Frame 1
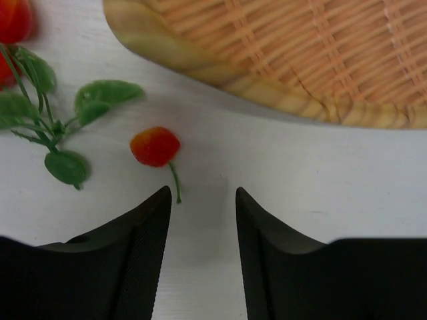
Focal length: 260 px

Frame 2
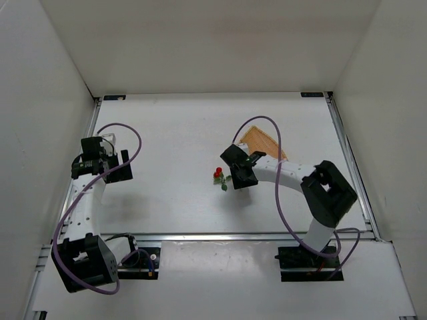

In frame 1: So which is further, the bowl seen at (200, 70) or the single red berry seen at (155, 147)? The farther one is the single red berry.
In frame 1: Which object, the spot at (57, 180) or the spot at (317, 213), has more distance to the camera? The spot at (317, 213) is further.
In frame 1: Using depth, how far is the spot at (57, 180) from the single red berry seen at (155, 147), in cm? Straight line: 6.7 centimetres.
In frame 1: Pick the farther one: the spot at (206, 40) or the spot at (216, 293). The spot at (216, 293).
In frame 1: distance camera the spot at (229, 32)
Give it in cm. That's 9.2 centimetres.
